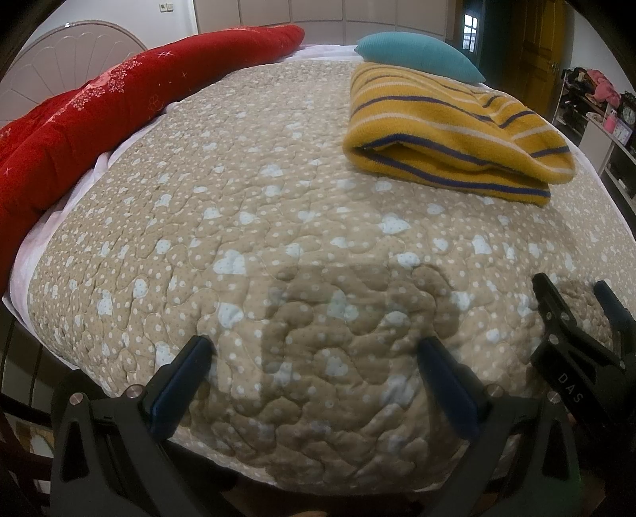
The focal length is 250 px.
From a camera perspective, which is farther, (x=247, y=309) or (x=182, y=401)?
(x=247, y=309)

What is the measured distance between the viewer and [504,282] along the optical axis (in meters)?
0.113

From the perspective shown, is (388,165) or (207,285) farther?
(388,165)

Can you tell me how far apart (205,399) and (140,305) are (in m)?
0.065

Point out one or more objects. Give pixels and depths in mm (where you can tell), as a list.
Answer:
- red blanket (99, 119)
- quilt (278, 223): 145 mm

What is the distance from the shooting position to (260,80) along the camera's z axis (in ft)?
1.278

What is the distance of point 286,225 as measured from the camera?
0.144m

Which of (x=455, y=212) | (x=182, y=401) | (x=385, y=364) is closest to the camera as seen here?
(x=182, y=401)

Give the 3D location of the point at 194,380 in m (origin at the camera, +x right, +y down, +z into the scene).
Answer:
(-0.048, 0.045, 0.081)

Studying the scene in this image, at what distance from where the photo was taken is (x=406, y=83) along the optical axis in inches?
5.57

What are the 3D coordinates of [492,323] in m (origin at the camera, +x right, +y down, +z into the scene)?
(0.093, 0.030, 0.102)

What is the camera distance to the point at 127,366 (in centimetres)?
9.7

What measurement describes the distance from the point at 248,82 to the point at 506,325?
1.811 ft

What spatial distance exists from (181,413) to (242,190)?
0.149 m

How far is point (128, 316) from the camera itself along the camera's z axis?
108 millimetres

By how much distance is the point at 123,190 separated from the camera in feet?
0.615

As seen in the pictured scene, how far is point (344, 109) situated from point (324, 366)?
29.8cm

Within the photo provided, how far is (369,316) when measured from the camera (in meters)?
0.109
